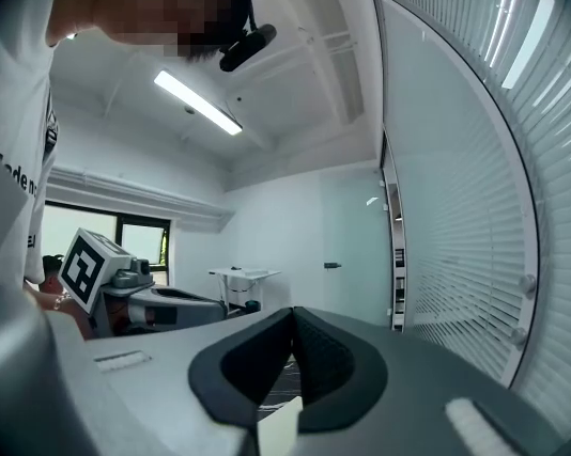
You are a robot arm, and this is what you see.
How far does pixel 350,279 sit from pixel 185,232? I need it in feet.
9.4

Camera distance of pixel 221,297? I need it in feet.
10.6

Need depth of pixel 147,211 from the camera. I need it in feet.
7.3

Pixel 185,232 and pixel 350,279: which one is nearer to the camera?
pixel 350,279

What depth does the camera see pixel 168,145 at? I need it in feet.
7.6

